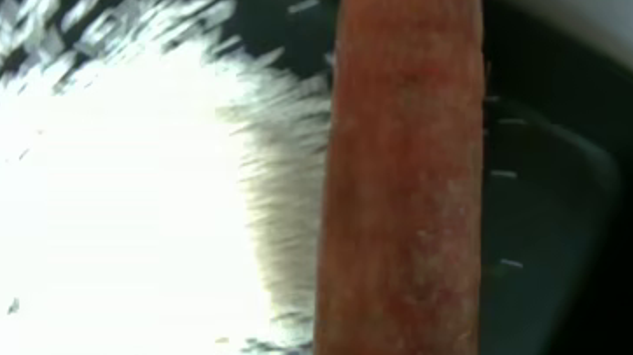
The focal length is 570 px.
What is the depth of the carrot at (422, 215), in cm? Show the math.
True span ≈ 2.1 cm
Endpoints: (323, 212), (479, 217)
Apparent span = √((479 - 323)² + (217 - 212)²) = 156 px
Depth = focal length · true span / apparent span = 570 · 2.1 / 156 = 7.7 cm
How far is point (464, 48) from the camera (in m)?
0.08
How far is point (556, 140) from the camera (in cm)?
17.7
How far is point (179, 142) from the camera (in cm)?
16.5
